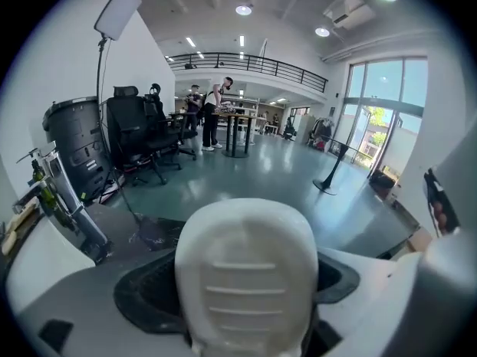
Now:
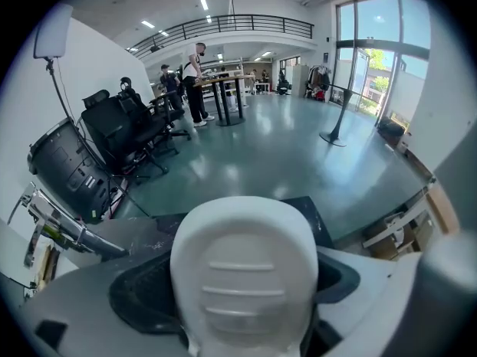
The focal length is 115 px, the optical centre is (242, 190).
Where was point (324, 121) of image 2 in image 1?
[320, 169]
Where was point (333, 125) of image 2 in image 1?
[327, 174]
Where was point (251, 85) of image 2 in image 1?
[261, 125]
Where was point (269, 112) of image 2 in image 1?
[272, 153]
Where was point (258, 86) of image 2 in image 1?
[267, 128]
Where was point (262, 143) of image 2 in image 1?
[260, 180]
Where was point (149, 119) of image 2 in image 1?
[164, 129]
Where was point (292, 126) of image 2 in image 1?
[290, 170]
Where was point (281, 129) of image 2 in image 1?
[280, 171]
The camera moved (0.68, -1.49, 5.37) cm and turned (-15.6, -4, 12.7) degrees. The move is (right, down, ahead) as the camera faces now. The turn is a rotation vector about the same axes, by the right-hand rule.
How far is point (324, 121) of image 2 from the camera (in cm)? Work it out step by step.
Same point in image 1: (320, 169)
Lens distortion: too large to triangulate
Depth ≈ 202.4 cm
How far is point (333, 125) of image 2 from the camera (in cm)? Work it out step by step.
Same point in image 1: (327, 174)
Lens distortion: too large to triangulate
Depth ≈ 188.9 cm
